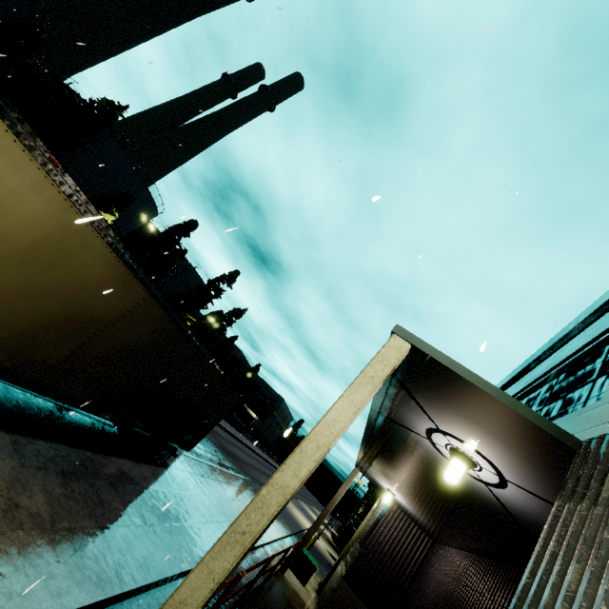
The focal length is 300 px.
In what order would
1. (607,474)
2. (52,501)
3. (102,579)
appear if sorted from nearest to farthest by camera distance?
(607,474), (102,579), (52,501)

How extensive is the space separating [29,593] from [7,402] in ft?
13.5

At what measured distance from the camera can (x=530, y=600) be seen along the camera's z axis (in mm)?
2131

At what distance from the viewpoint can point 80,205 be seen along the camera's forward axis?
14.9 ft

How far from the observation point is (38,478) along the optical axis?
5.36 meters

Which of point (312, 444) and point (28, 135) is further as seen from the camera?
point (28, 135)

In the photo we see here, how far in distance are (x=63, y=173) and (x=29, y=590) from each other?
536 cm

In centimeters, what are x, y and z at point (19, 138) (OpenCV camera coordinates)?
(-345, -201, 369)

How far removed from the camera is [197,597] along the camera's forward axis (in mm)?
2518

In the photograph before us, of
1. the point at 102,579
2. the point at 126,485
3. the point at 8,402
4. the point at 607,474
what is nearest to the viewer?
the point at 607,474

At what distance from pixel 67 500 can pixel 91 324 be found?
321 centimetres

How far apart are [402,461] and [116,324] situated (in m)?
7.16

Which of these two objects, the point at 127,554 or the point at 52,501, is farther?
the point at 127,554

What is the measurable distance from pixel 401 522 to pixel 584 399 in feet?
39.0

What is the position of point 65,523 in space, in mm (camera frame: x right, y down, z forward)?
(-3973, 3641, 5055)

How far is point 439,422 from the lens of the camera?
4.47 m

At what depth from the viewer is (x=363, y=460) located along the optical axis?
36.7ft

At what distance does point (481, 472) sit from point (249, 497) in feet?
62.5

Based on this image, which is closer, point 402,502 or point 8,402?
point 8,402

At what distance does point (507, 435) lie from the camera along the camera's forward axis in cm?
344

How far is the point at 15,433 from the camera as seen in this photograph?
228 inches

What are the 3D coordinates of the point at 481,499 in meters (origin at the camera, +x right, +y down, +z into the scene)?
(3.10, 3.40, 5.32)

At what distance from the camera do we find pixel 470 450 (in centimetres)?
437
